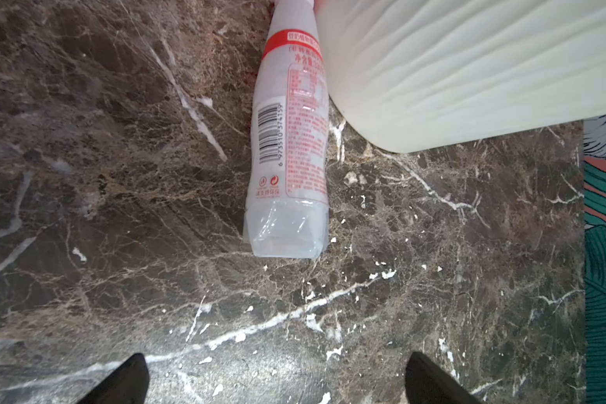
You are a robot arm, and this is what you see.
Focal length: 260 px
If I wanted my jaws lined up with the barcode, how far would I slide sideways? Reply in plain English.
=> The left/right gap between the gripper fingers and the barcode measures 3mm to the left.
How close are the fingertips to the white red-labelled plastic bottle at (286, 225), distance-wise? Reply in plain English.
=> Distance from the fingertips to the white red-labelled plastic bottle: 75mm.
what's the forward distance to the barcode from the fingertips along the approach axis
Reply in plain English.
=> The forward offset of the barcode from the gripper's fingertips along the approach axis is 114mm.
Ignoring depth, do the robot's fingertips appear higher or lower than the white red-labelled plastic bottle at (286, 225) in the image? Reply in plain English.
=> The robot's fingertips are lower in the image.
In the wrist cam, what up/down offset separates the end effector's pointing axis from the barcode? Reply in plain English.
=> Relative to where the jaws point in the wrist view, the barcode is 68mm up.
